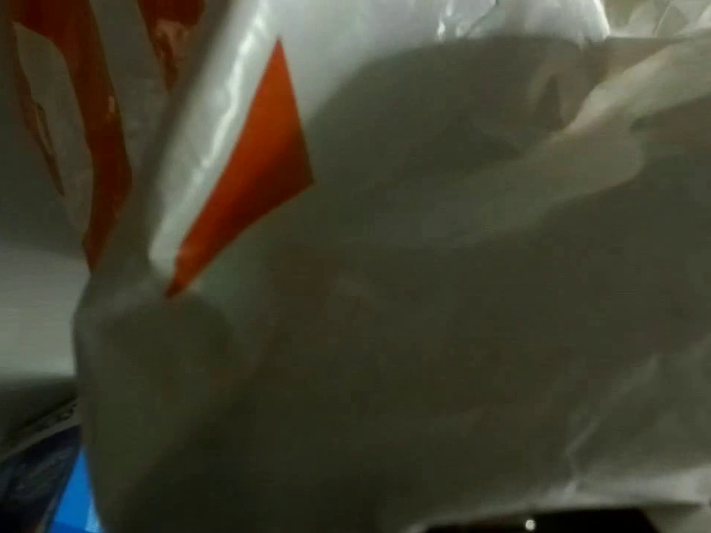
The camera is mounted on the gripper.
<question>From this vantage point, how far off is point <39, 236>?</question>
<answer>about 37.9 cm</answer>
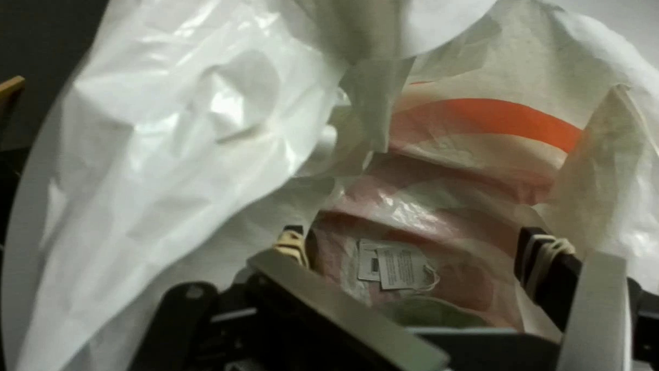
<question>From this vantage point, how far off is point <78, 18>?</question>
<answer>about 122.7 cm</answer>
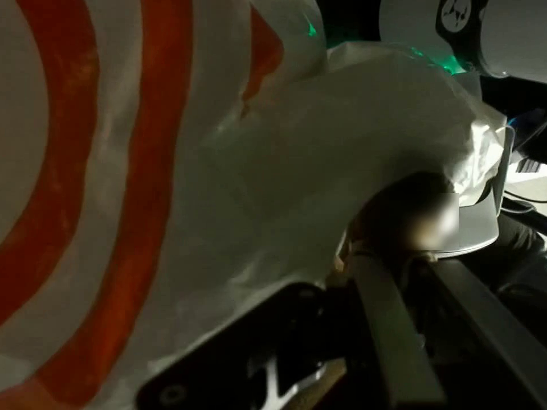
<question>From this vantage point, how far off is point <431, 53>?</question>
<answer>about 46.5 cm</answer>
